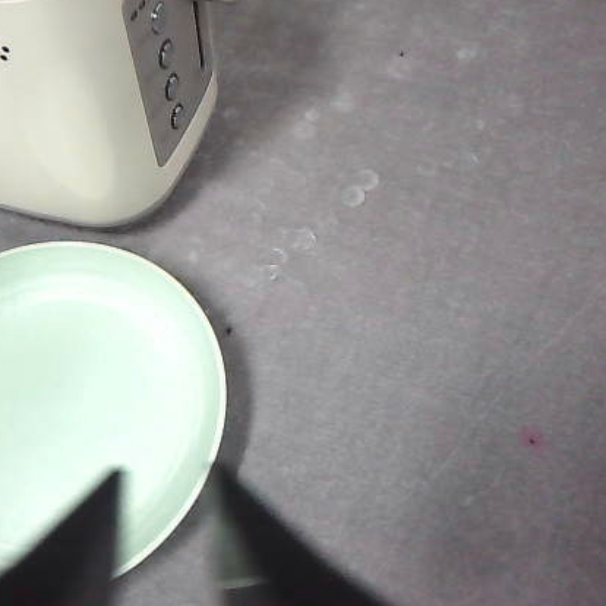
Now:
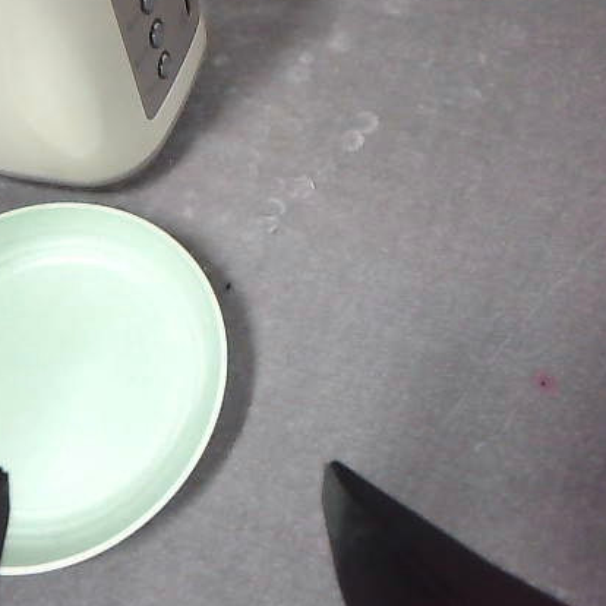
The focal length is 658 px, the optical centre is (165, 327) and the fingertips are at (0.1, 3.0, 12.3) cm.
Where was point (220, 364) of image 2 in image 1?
[218, 406]
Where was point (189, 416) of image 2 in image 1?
[186, 456]
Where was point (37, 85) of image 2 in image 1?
[55, 129]
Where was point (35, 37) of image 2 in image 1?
[58, 85]
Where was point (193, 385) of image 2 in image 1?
[191, 426]
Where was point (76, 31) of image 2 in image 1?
[97, 82]
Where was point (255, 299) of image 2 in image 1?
[255, 344]
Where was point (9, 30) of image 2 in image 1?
[33, 77]
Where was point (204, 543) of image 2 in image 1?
[194, 586]
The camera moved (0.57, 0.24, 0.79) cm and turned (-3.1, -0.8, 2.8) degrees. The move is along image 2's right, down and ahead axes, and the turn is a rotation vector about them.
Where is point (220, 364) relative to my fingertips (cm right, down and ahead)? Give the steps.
Same point in image 1: (218, 406)
Lens distortion: small
Corrected for the turn = (218, 406) rotated by (3.1, 0.8, -2.8) degrees = (230, 367)
Disparity in x = 230 - 220 = 10 px
Pixels from centre = 230 - 165 = 65 px
Depth = (focal length * move right - pixels from centre * move ahead) / disparity = (658 * 0.57 - 65 * 0.79) / 10 = (375.06 - 51.35) / 10 = 323.71 / 10 = 32.4 cm
Right of the camera = (x - centre x) * depth / focal length = (220 - 165) * 32.4 / 658 = 2.7 cm
Down from the camera = (y - centre y) * depth / focal length = (364 - 327) * 32.4 / 658 = 1.8 cm
Offset = (right, down, depth) - fingertips = (2.7, 1.8, 32.4) - (0.1, 3.0, 12.3) = (2.6, -1.2, 20.1) cm
Between the fingers? no
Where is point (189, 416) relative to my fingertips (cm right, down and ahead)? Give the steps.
Same point in image 1: (186, 456)
Lens distortion: small
Corrected for the turn = (186, 456) rotated by (3.1, 0.8, -2.8) degrees = (200, 418)
Disparity in x = 200 - 189 = 11 px
Pixels from centre = 200 - 165 = 35 px
Depth = (focal length * move right - pixels from centre * move ahead) / disparity = (658 * 0.57 - 35 * 0.79) / 11 = (375.06 - 27.65) / 11 = 347.41 / 11 = 31.6 cm
Right of the camera = (x - centre x) * depth / focal length = (189 - 165) * 31.6 / 658 = 1.2 cm
Down from the camera = (y - centre y) * depth / focal length = (416 - 327) * 31.6 / 658 = 4.3 cm
Offset = (right, down, depth) - fingertips = (1.2, 4.3, 31.6) - (0.1, 3.0, 12.3) = (1.1, 1.3, 19.3) cm
Between the fingers? no
